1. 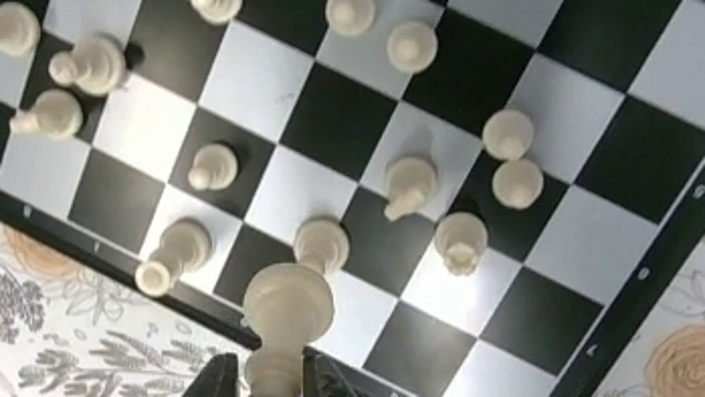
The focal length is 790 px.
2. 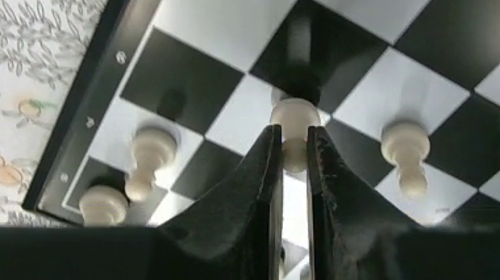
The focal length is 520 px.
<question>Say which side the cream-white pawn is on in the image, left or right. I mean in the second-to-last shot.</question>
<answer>left</answer>
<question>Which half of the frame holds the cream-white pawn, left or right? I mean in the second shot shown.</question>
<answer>right</answer>
